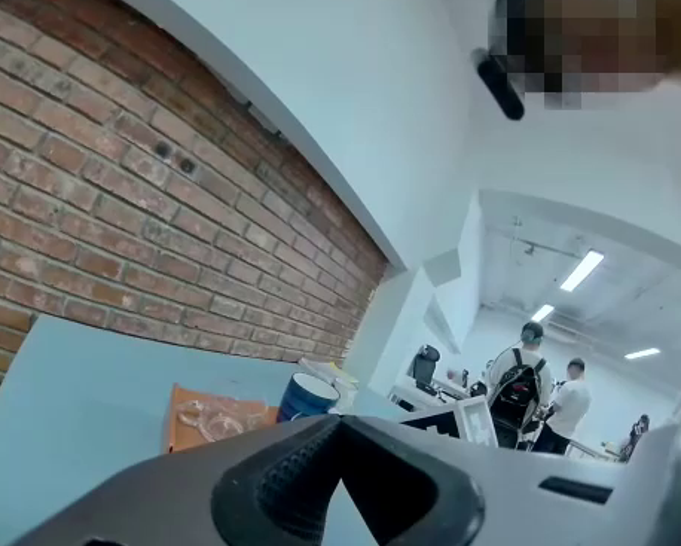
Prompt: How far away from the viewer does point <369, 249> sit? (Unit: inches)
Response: 44.5 in.

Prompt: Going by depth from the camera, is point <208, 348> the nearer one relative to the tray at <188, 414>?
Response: No.

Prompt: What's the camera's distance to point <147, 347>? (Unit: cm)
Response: 42.3 cm.

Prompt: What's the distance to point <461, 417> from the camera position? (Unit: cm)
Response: 14.0 cm.

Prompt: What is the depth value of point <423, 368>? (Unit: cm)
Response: 233.9 cm.

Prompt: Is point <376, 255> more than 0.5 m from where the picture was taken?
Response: Yes.

